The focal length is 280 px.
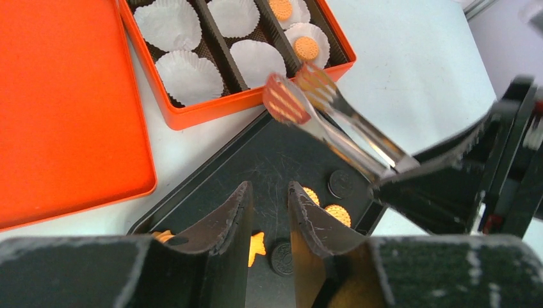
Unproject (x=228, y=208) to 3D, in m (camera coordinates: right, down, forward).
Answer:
(-0.017, 0.020, 0.104)

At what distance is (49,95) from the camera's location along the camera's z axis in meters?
0.330

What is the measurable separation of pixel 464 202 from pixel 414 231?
0.319 metres

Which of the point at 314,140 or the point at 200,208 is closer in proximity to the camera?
the point at 200,208

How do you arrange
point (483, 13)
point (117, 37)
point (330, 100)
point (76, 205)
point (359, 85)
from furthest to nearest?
point (483, 13), point (359, 85), point (117, 37), point (76, 205), point (330, 100)

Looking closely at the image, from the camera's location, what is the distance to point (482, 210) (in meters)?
0.178

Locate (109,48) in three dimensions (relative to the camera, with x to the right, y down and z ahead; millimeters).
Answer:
(-224, -145, 372)

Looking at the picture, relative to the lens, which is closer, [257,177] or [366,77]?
[257,177]

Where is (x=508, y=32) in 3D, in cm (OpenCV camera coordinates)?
(61.6, -31.9, 71.2)

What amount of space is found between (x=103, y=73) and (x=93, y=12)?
0.320 feet

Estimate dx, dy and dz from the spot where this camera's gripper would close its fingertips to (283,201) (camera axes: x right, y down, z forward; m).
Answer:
(0.018, 0.049, 0.247)

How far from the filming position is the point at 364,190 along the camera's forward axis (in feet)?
1.486

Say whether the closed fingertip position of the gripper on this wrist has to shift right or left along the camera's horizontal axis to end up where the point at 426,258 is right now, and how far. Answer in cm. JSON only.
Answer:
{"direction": "right", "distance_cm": 2.0}

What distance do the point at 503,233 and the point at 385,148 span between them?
0.340 feet

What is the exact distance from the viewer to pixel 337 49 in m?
0.480

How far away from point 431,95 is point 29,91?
691 millimetres

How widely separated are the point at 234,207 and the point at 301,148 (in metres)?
0.338

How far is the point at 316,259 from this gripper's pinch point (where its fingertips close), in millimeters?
95

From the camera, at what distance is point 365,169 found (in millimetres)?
244

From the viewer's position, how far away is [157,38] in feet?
1.276

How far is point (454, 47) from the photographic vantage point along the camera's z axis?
68.9 cm

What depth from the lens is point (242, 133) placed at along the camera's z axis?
15.06 inches

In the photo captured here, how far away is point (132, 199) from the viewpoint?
32.6 cm

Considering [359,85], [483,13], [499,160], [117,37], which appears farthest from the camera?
[483,13]

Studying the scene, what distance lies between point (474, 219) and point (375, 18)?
1.824 feet

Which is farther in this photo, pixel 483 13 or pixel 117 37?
pixel 483 13

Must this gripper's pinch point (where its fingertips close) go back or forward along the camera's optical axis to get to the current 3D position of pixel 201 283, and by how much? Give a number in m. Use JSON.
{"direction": "back", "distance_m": 0.096}
